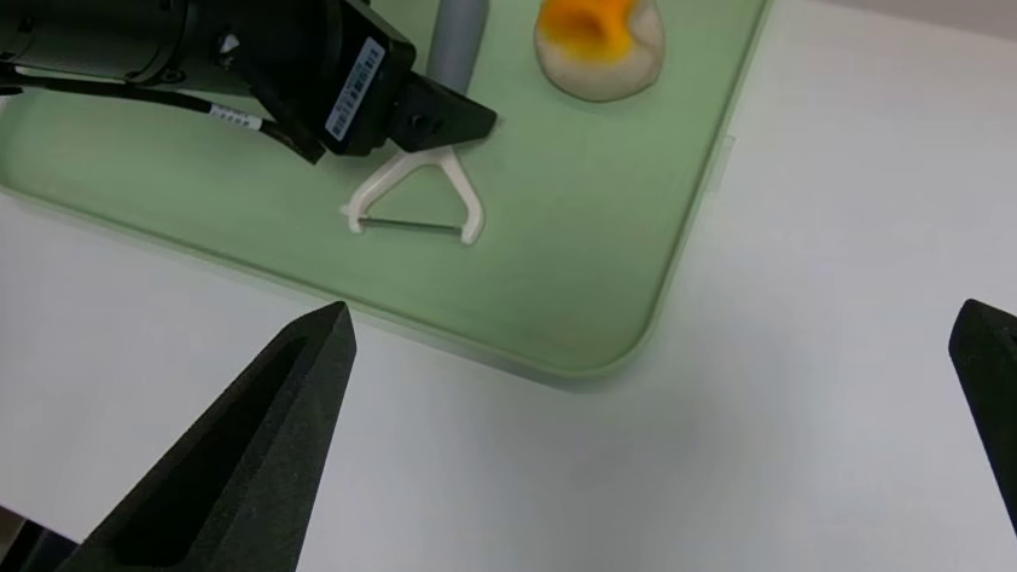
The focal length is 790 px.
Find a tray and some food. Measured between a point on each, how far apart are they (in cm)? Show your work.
Tray: at (541, 296), depth ≈ 35.7 cm
Food: at (600, 39), depth ≈ 34.5 cm
Difference across the image ≈ 11.6 cm
Depth difference = 35.7 - 34.5 = 1.2 cm
Distance = √(difference across the image² + depth difference²) = √(11.6² + 1.2²) = 11.7 cm
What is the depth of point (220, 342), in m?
0.377
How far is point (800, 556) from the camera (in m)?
0.310
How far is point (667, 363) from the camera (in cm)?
34.1
